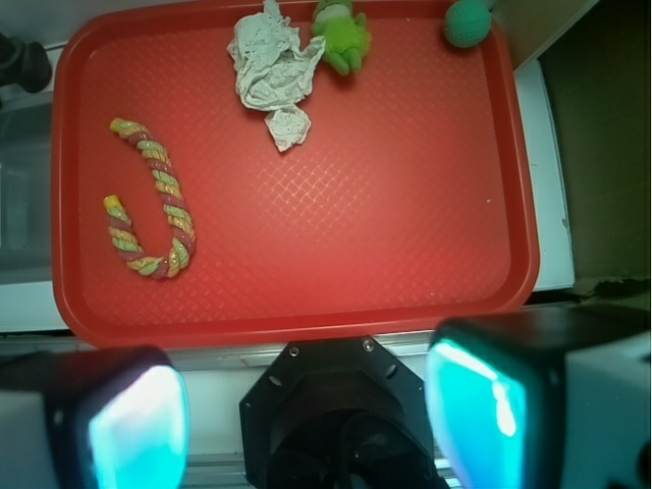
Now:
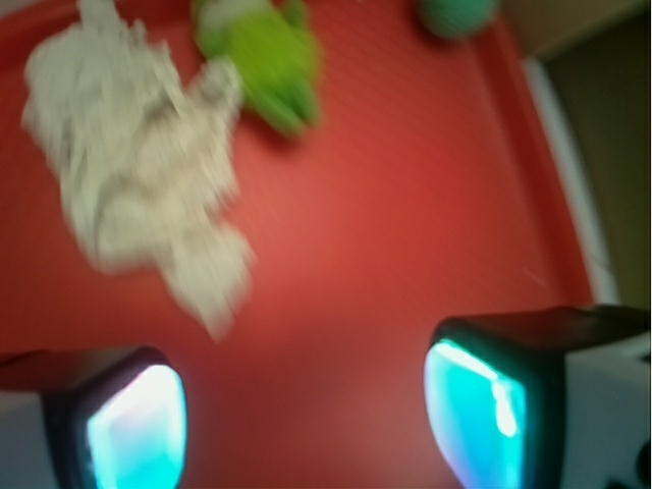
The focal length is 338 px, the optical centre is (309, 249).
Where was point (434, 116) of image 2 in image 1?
[444, 93]
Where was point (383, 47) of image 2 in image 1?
[421, 52]
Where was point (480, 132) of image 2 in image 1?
[474, 109]
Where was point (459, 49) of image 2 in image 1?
[473, 60]
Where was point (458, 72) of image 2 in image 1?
[468, 72]
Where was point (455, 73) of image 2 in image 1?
[466, 73]
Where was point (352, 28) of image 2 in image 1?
[405, 40]
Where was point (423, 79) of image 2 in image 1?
[442, 72]
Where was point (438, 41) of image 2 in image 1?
[459, 53]
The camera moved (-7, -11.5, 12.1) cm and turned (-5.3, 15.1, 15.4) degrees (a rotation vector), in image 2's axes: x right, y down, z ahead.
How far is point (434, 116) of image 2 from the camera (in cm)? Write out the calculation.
Same point in image 1: (444, 93)
Lens distortion: small
Corrected for the turn = (444, 93) rotated by (5.3, -15.1, -15.4) degrees = (305, 44)
Shift in x = 305 - 434 = -129 px
Pixels from centre = 305 - 309 = -4 px
Depth = (focal length * move right - pixels from centre * move ahead) / shift = (338 * (-7) - (-4) * 12.1) / (-129) = (-2366 - (-48.4)) / (-129) = -2317.6 / (-129) = 18.0 cm
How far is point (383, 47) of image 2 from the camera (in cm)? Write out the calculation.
Same point in image 1: (421, 52)
Lens distortion: too large to triangulate
Depth by eye ≈ 17.4 cm
